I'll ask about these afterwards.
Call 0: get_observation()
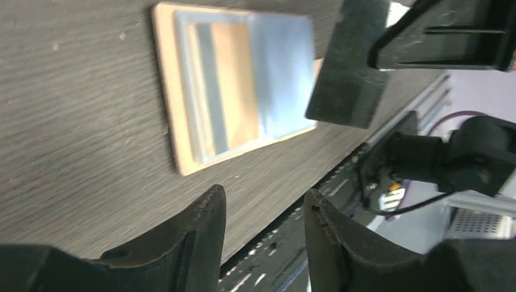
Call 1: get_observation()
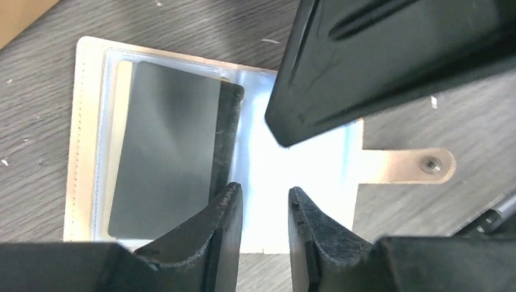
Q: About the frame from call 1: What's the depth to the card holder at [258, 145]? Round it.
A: Estimated at 0.18m.
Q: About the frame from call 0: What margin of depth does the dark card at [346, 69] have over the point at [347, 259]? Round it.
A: About 0.15m.
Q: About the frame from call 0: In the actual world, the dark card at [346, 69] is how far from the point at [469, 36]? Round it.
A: I get 0.09m.
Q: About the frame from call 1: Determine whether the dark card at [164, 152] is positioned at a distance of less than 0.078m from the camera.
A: No.
